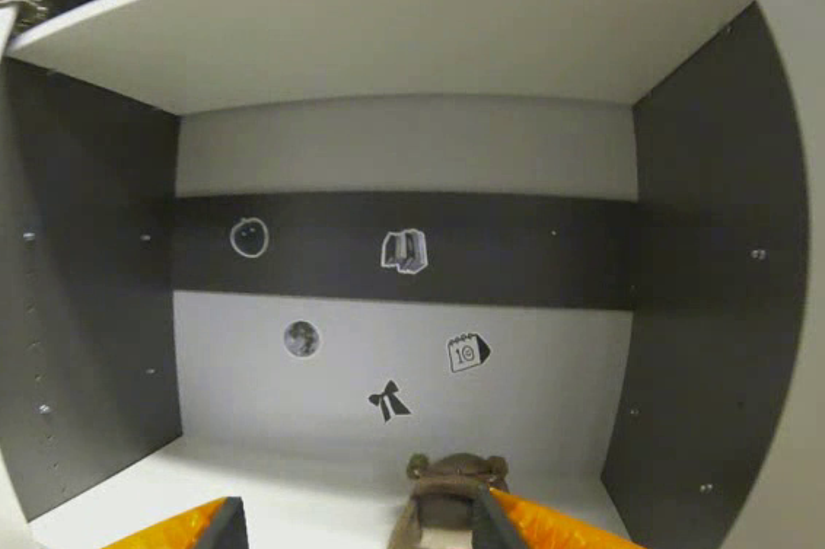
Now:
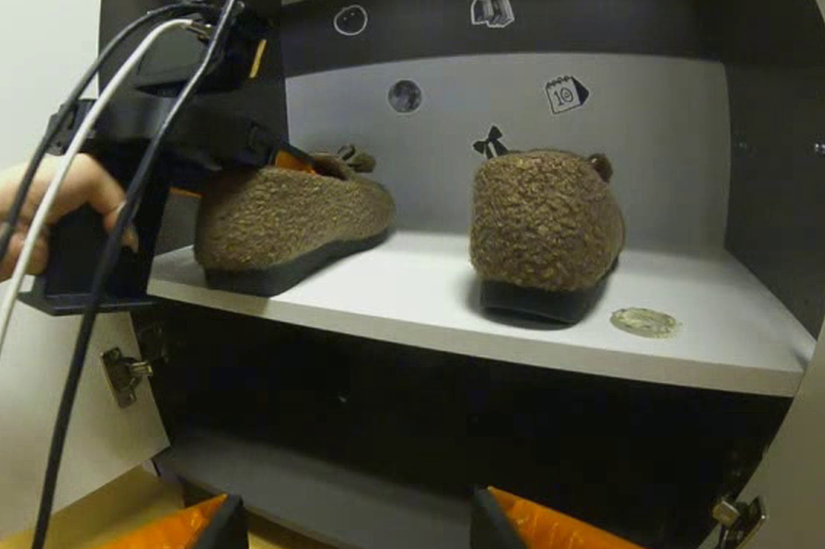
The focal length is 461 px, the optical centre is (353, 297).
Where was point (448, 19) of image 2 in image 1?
[356, 255]
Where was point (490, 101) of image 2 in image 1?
[390, 354]
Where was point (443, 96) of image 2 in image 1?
[342, 344]
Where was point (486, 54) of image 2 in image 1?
[391, 302]
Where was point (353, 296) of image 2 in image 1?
out of view
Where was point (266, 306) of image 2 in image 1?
out of view
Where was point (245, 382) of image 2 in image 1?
out of view
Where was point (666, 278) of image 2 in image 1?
out of view
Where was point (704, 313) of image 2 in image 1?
out of view
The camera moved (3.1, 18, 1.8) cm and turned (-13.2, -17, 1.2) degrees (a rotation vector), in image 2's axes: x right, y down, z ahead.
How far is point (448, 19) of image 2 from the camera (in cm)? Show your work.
In image 1: (356, 255)
Lens distortion: too large to triangulate
Depth ≈ 39.2 cm
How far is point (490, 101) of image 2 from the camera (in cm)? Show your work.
In image 1: (390, 354)
Lens distortion: too large to triangulate
Depth ≈ 40.8 cm
